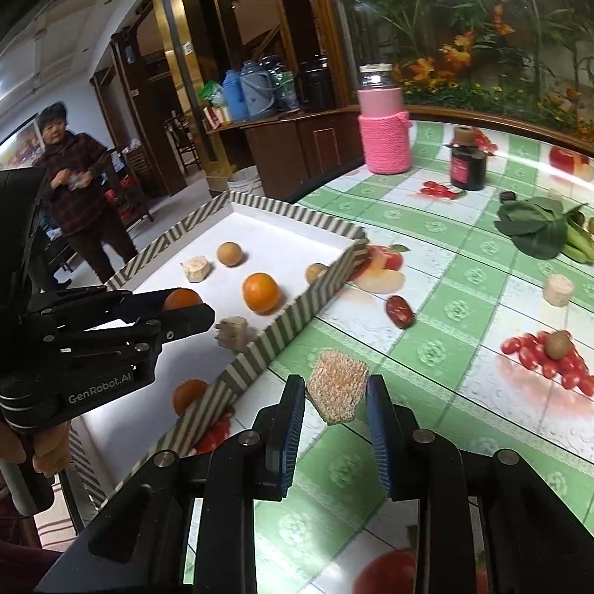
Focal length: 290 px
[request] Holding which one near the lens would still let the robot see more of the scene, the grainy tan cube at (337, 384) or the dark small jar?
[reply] the grainy tan cube
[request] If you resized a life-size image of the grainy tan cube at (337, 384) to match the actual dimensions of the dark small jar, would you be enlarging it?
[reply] yes
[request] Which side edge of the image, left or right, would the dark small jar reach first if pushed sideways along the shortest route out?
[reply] right
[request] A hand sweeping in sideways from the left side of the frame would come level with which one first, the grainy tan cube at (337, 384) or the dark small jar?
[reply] the grainy tan cube
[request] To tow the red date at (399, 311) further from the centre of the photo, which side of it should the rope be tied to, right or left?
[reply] right
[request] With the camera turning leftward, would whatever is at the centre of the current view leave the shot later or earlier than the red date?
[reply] later
